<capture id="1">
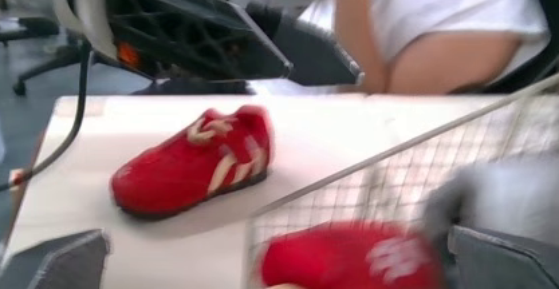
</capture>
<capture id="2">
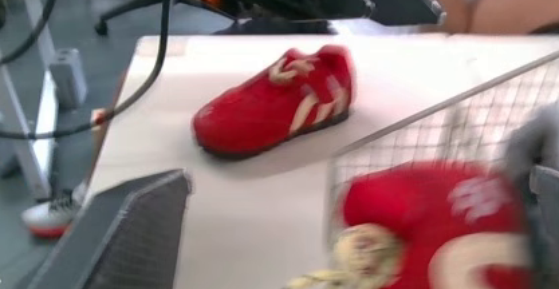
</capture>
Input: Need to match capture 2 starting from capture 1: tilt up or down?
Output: down
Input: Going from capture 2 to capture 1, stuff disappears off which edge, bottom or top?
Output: bottom
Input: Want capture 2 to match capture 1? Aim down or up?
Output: up
